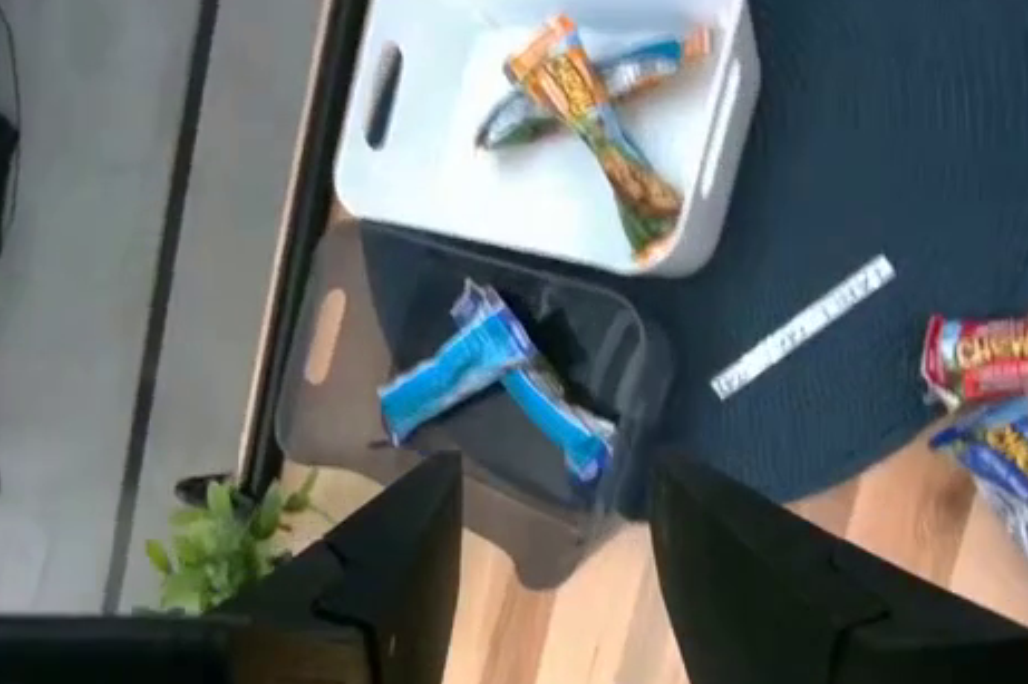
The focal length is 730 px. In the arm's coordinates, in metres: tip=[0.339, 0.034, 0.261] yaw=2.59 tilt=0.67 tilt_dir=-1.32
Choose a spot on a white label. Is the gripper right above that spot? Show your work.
White label: at (868, 281)
Spot straight below the gripper: (798, 446)
Gap right in the image ≈ 0.034 m
Gap up in the image ≈ 0.075 m
Image right, in the arm's axes = (cos(yaw), sin(yaw)) = (cos(2.59), sin(2.59)) = (-0.852, 0.524)
Image up, in the arm's axes = (-sin(yaw), cos(yaw)) = (-0.524, -0.852)
Move = gap right × image right + gap up × image up = 0.034 × (-0.852, 0.524) + 0.075 × (-0.524, -0.852) = (-0.068, -0.046) m
Target = tip + move = (0.339, 0.034) + (-0.068, -0.046) = (0.271, -0.012) m
Distance to move = √((-0.068)² + (-0.046)²) = 0.082 m
Lined up (within 0.02 m)? 0.082 ≥ 0.02, so no
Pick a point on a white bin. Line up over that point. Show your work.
White bin: at (460, 7)
Spot straight below the gripper: (798, 446)
Gap right in the image ≈ -0.160 m
Gap up in the image ≈ 0.245 m
Image right, in the arm's axes = (cos(yaw), sin(yaw)) = (cos(2.59), sin(2.59)) = (-0.852, 0.524)
Image up, in the arm's axes = (-sin(yaw), cos(yaw)) = (-0.524, -0.852)
Move = gap right × image right + gap up × image up = -0.160 × (-0.852, 0.524) + 0.245 × (-0.524, -0.852) = (0.008, -0.293) m
Target = tip + move = (0.339, 0.034) + (0.008, -0.293) = (0.347, -0.259) m
Distance to move = √(0.008² + (-0.293)²) = 0.293 m
Lined up to begin with (within 0.02 m)? 0.293 ≥ 0.02, so no
